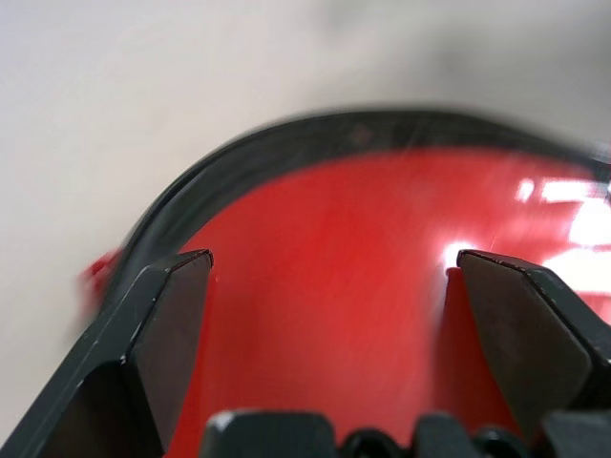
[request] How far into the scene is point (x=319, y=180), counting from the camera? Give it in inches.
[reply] 5 in
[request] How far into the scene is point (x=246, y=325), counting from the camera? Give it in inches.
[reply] 4 in
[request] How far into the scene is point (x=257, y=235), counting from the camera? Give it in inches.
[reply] 5 in
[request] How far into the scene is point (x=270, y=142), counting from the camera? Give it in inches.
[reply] 6 in
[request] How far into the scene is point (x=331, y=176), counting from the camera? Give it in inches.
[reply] 5 in
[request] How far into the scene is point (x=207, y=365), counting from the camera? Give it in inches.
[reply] 4 in
